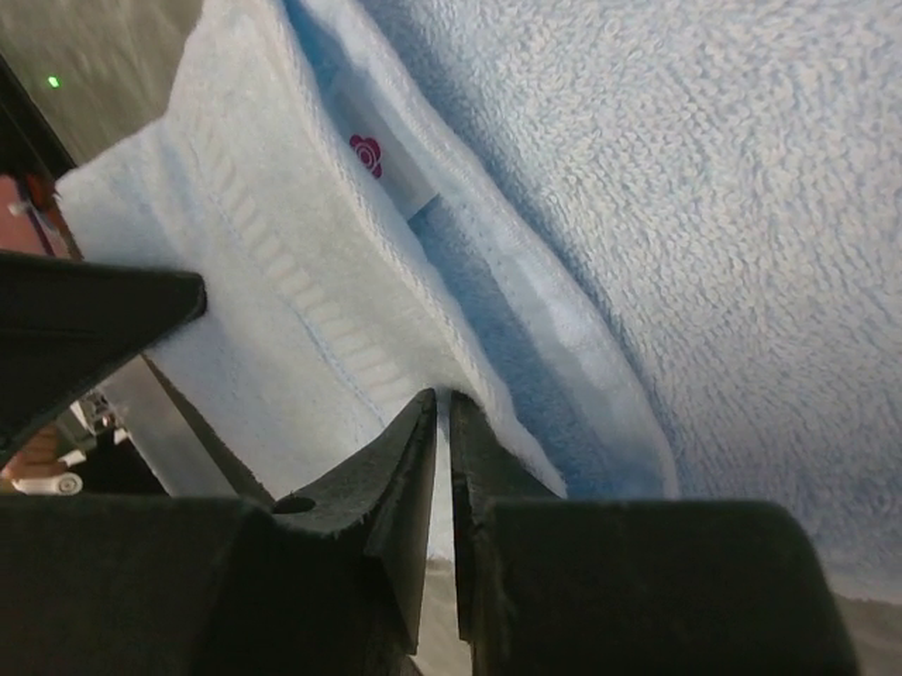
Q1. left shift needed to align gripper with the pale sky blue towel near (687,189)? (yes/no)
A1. No.

